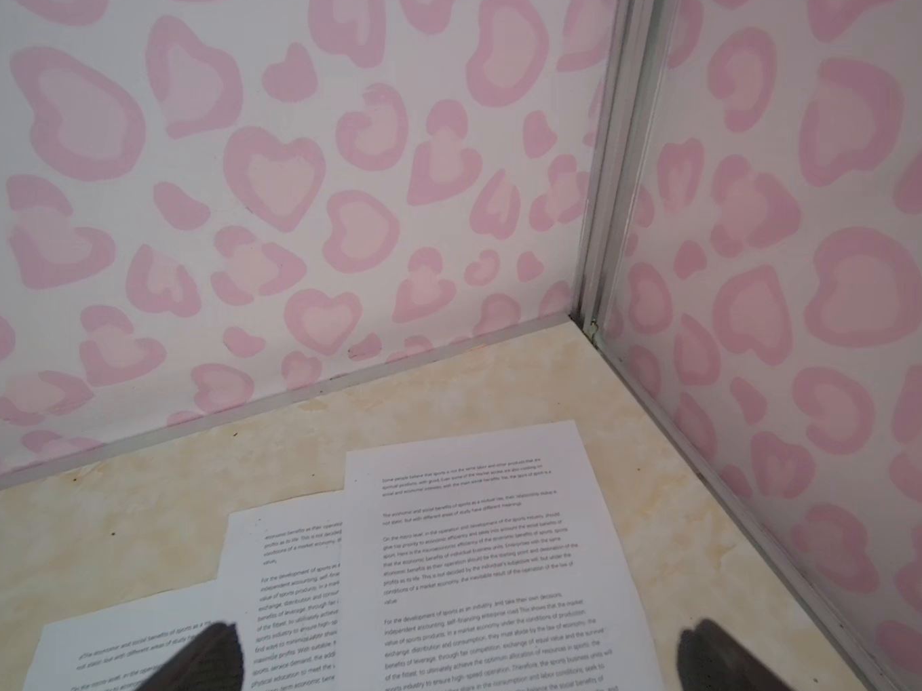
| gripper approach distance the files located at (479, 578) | 17.5 centimetres |
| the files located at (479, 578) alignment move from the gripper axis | right by 1.9 centimetres and down by 17.7 centimetres |
